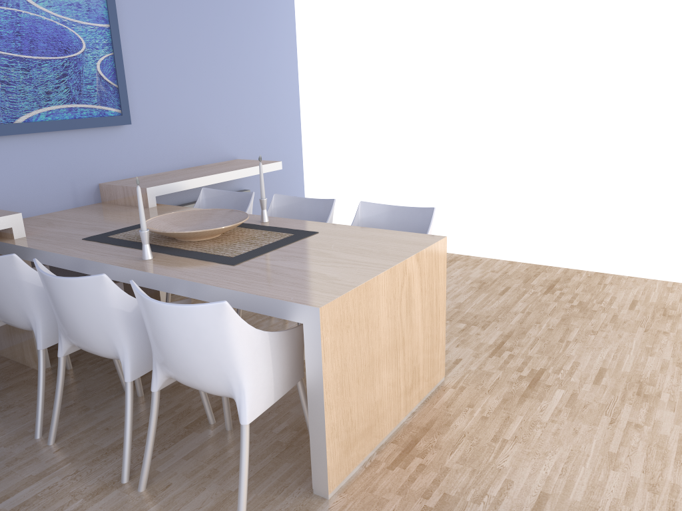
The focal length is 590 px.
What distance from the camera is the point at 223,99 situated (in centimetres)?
461

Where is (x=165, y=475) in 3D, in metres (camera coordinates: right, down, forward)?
(-0.66, 0.83, 2.23)

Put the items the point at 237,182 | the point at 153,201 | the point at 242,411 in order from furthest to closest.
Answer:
1. the point at 237,182
2. the point at 153,201
3. the point at 242,411

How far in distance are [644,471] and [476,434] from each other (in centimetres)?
61

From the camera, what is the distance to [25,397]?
9.33ft

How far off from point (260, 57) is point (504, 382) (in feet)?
11.1

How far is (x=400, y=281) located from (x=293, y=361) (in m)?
0.55

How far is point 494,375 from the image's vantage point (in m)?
2.89

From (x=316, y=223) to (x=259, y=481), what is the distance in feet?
4.31

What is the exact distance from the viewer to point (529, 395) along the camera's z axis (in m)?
2.69

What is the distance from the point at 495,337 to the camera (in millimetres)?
3309

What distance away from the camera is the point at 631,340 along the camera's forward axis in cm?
321

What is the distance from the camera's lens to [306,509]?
202 cm

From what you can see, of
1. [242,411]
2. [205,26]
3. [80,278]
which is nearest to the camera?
[242,411]

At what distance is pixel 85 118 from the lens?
3572 mm

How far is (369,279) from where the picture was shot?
211 cm

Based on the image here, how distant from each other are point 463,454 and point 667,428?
2.83 ft

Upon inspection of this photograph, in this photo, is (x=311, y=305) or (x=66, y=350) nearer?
(x=311, y=305)

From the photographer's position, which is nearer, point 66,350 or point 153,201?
point 66,350

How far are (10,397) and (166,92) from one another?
2.26m

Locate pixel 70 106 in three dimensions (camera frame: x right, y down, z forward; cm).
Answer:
(-159, -88, 349)

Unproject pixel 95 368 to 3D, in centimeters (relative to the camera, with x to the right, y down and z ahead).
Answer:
(-129, 60, 311)

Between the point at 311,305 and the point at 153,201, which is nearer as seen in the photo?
the point at 311,305
